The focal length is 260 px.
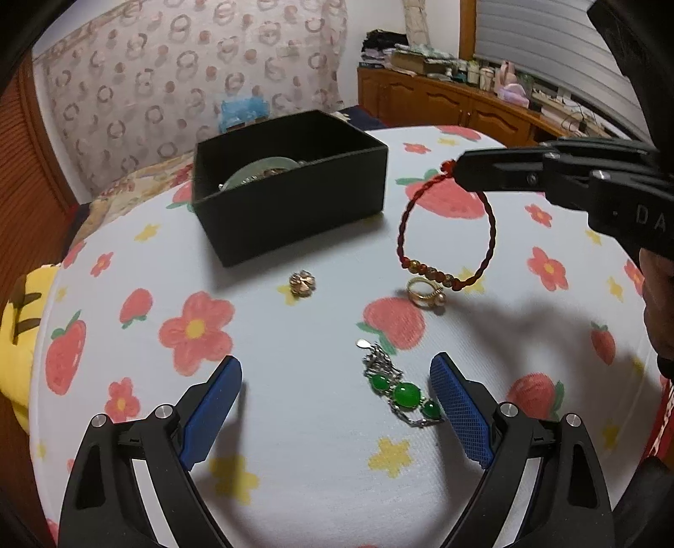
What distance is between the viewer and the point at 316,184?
15.1 cm

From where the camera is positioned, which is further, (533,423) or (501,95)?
(501,95)

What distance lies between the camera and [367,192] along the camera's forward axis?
17.4 centimetres

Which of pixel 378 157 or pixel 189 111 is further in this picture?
pixel 189 111

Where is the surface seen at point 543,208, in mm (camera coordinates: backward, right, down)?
(-208, 226, -86)

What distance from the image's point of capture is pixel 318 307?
0.149m

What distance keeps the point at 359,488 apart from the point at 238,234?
6.12 inches

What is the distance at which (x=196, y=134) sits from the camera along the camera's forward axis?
4.856ft

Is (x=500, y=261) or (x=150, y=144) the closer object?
(x=500, y=261)

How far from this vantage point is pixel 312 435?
107 mm

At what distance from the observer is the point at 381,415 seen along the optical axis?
0.111 metres

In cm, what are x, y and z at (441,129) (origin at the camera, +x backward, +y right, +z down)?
(-32.8, 16.4, -24.7)

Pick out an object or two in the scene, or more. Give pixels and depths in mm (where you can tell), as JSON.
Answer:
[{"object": "red cord bracelet", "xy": [447, 236]}, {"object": "table", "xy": [295, 464], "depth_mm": 98}, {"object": "small gold flower charm", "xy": [302, 283], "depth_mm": 154}, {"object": "gold ring", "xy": [426, 291]}, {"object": "black box", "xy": [291, 186], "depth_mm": 144}]

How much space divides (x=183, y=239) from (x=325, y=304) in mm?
143

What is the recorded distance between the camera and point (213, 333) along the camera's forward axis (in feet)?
0.460

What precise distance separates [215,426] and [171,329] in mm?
91

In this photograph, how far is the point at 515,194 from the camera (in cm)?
22.0

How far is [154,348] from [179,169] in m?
1.159
